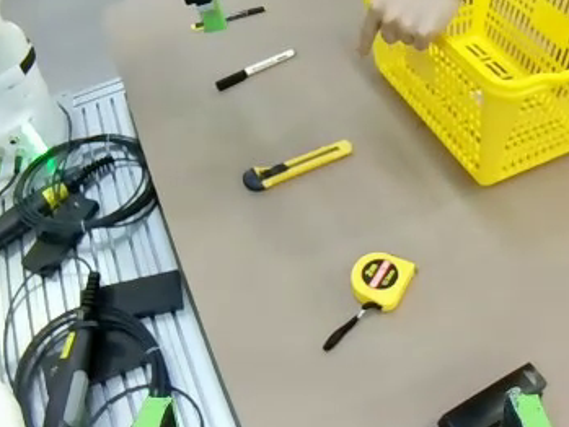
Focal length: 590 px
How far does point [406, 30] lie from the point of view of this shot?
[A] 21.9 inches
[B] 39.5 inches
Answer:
A
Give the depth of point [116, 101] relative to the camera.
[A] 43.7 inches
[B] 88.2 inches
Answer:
A
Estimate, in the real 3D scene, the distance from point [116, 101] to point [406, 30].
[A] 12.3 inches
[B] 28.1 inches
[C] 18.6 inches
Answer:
B
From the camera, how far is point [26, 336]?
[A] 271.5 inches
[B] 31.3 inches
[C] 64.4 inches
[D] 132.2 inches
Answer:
B
